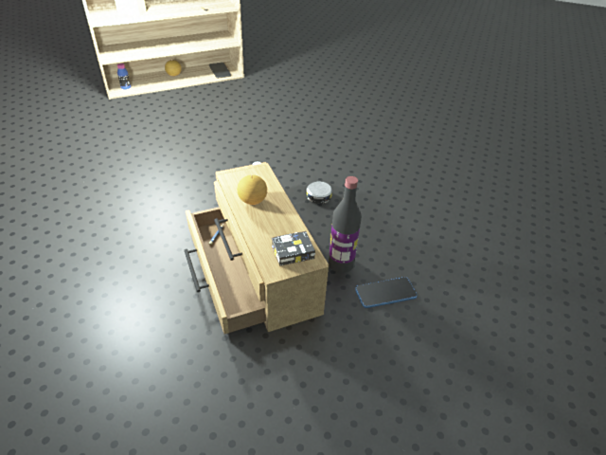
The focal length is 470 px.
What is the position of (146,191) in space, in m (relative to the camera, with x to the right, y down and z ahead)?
(-0.530, -0.120, 1.587)

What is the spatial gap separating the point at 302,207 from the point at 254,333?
1.687ft

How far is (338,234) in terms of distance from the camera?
4.108ft

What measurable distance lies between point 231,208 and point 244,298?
0.244m

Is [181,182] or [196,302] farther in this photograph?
[181,182]

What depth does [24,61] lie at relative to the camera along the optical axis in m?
2.315

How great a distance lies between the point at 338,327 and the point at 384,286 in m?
0.190

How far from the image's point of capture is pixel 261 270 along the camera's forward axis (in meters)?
1.094

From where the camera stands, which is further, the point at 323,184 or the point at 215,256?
the point at 323,184

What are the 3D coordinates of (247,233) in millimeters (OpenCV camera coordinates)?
(-140, 16, 1185)

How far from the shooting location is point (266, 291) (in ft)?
3.556

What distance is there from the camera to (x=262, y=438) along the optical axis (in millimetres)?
989

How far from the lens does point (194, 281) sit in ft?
4.043

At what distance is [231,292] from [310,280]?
25.6 centimetres

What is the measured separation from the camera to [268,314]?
3.735 ft

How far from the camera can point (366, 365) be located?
1.125m

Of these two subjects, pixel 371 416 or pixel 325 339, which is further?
pixel 325 339
